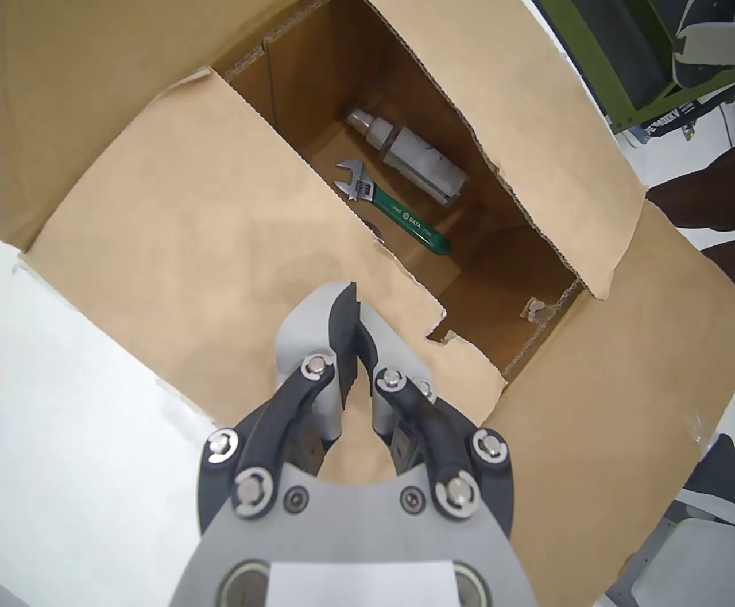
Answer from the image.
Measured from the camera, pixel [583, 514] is 14.5 centimetres away.
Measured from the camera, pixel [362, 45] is 20.4 centimetres away.
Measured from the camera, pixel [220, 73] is 12.5 centimetres away.
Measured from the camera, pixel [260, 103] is 16.4 centimetres away.
